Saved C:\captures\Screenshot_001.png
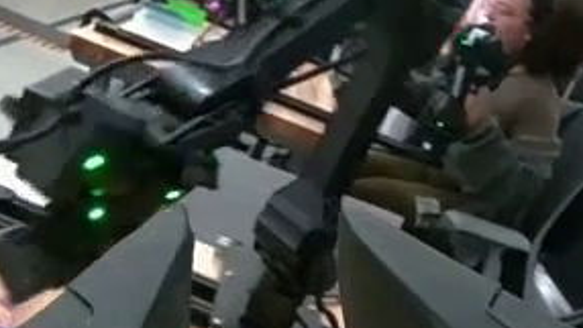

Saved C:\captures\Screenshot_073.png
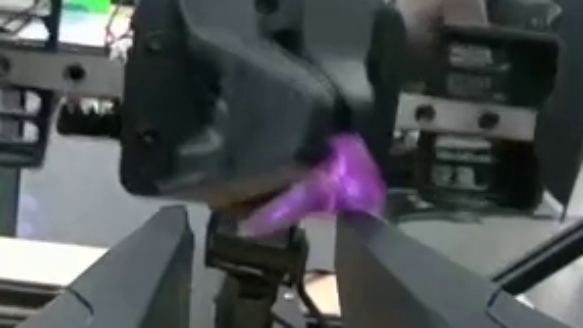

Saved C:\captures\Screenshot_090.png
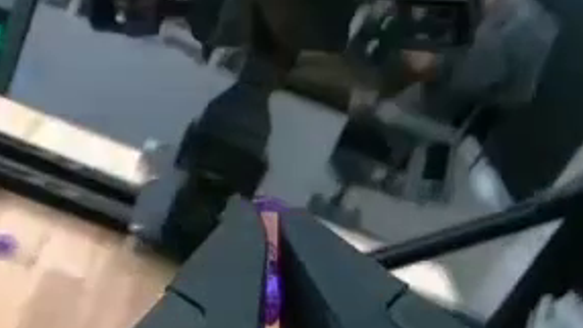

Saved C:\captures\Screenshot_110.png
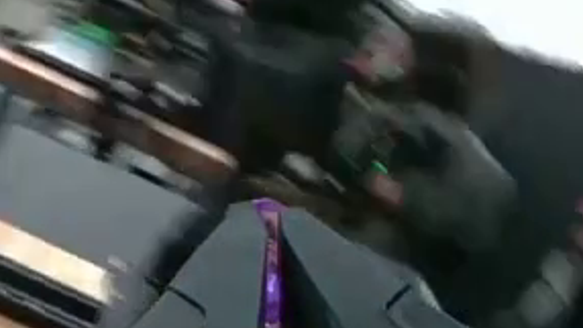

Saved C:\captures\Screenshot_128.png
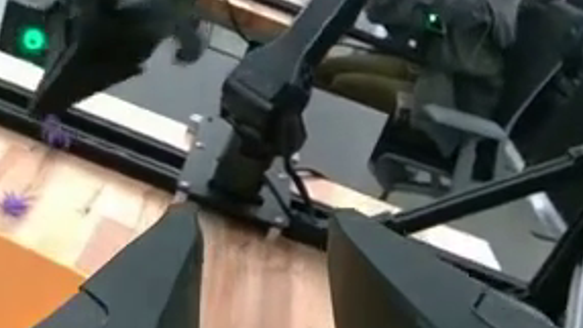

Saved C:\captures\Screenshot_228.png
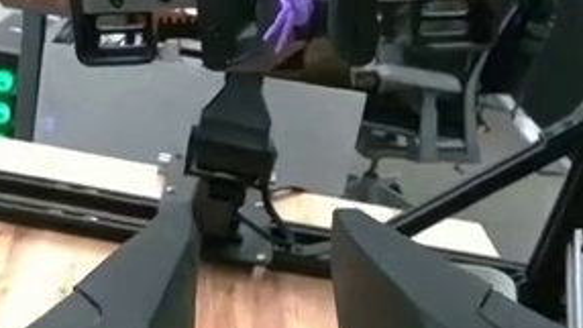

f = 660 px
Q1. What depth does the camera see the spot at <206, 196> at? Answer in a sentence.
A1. Relative to the camera, the spot at <206, 196> sits at a depth of 0.688 m.

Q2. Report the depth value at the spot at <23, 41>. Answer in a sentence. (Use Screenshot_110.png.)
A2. The distance from the camera to the spot at <23, 41> is 1.789 m.

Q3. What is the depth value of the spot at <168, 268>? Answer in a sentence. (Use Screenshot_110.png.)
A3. The range from the camera to the spot at <168, 268> is 0.637 m.

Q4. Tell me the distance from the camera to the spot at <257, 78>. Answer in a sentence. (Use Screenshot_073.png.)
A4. The spot at <257, 78> has a depth from the camera of 0.141 m.

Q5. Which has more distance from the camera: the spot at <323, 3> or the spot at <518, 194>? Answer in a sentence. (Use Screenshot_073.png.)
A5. Comparing the spot at <518, 194> with the spot at <323, 3>, the object at greater depth is the spot at <518, 194>.

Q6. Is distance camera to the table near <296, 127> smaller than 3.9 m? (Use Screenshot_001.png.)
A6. Yes

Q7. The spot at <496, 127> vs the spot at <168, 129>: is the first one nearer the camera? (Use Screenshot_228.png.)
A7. No

